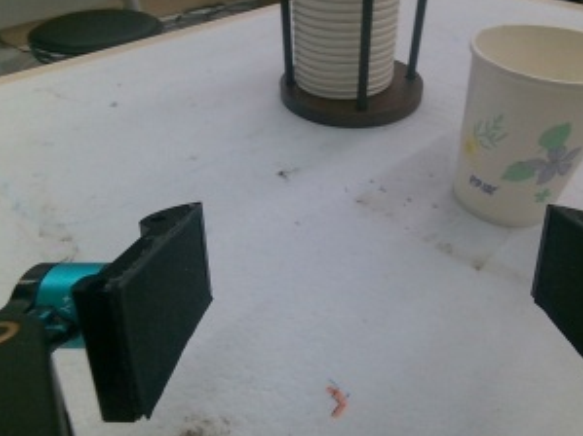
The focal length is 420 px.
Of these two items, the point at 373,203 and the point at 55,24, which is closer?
the point at 373,203

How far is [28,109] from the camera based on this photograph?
0.321 m

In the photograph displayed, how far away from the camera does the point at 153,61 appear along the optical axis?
1.262 feet

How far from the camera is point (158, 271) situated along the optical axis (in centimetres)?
8.0

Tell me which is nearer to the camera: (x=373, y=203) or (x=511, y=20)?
(x=373, y=203)

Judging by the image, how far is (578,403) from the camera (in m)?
0.139

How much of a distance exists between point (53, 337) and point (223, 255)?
128mm

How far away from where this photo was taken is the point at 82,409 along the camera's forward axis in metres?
0.151

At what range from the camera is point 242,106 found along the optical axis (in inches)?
12.45

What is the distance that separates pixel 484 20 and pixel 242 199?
15.66 inches

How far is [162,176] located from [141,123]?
0.069 meters

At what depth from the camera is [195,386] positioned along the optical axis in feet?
0.506

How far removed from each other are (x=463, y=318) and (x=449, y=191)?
87 mm

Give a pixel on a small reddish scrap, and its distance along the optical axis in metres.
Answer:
(340, 401), 0.146 metres

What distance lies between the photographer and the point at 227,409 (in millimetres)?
147

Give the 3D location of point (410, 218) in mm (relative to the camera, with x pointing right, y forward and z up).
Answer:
(62, 216, -1)

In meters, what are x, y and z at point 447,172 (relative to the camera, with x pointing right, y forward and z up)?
(0.093, 0.245, 0.027)

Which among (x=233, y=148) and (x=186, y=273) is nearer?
(x=186, y=273)

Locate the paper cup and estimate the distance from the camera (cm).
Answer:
(544, 123), 16.4 cm
